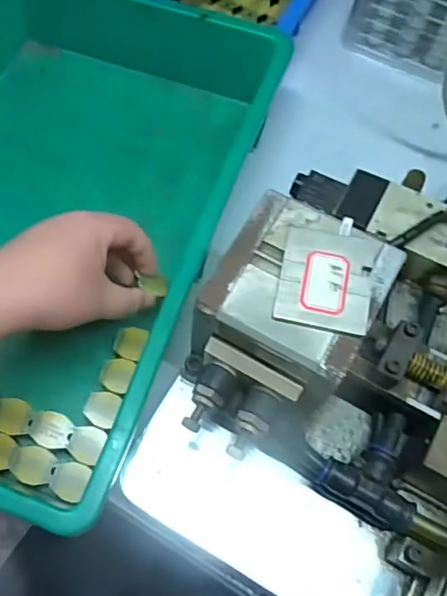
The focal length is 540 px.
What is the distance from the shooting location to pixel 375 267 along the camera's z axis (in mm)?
317

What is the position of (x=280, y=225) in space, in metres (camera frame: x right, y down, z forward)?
(0.032, -0.041, 0.327)

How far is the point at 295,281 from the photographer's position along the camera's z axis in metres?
0.305

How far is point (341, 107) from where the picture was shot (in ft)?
1.843

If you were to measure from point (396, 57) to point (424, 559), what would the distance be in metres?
0.488

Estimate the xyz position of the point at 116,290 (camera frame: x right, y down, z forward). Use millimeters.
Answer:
(-75, -3, 366)

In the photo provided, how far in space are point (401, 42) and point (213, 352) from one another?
42.6 cm

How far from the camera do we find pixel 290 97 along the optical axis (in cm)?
55.9

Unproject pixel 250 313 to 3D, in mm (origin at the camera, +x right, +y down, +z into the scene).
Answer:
(13, 10, 299)

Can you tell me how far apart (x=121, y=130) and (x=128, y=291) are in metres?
0.189

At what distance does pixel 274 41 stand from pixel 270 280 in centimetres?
26.2

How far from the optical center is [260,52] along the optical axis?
481mm

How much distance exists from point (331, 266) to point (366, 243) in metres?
0.029

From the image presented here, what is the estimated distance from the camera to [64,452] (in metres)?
0.368

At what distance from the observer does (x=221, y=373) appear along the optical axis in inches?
12.80

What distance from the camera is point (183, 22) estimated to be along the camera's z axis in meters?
0.490

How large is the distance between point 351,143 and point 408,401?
29.8 cm

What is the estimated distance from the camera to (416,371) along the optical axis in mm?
320
